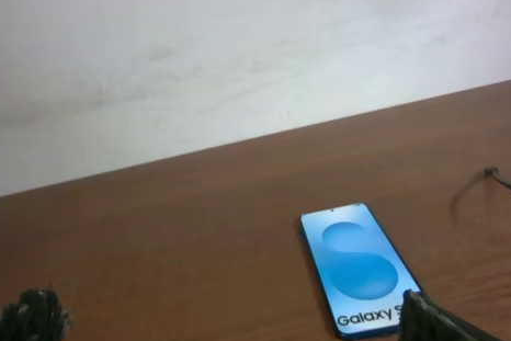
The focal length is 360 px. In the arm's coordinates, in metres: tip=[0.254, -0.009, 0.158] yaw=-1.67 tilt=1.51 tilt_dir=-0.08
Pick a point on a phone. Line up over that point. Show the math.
Phone: pixel (364, 274)
Going straight down, the gripper lands: below the picture
Gap right in the picture: about 0.078 m
Gap up in the picture: about 0.165 m
Picture right, in the arm's axes = (cos(yaw), sin(yaw)) = (cos(-1.67), sin(-1.67)) = (-0.099, -0.995)
Picture up, in the arm's axes = (-sin(yaw), cos(yaw)) = (0.995, -0.099)
Move = gap right * picture right + gap up * picture up = 0.078 * (-0.099, -0.995) + 0.165 * (0.995, -0.099) = (0.156, -0.094) m
Goal = tip + move = (0.254, -0.009) + (0.156, -0.094) = (0.410, -0.103) m
Distance to move = sqrt(0.156^2 + (-0.094)^2) = 0.182 m
Lined up to begin with (within 0.02 m)? 0.182 >= 0.02, so no
